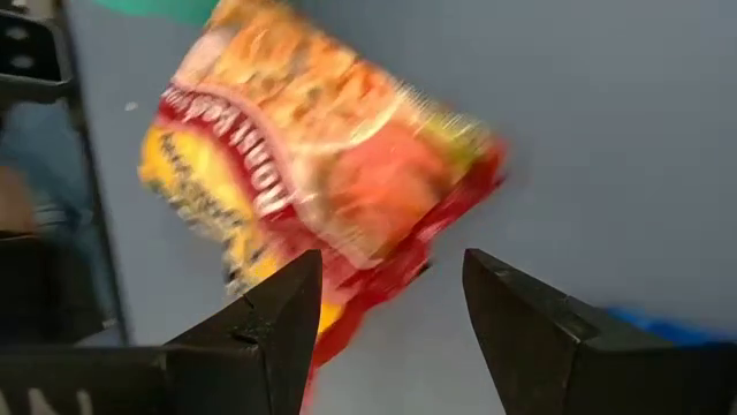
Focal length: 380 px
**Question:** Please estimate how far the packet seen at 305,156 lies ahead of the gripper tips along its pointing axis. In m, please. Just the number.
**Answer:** 0.012

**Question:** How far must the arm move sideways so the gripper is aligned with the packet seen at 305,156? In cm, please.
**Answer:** left: 2.8

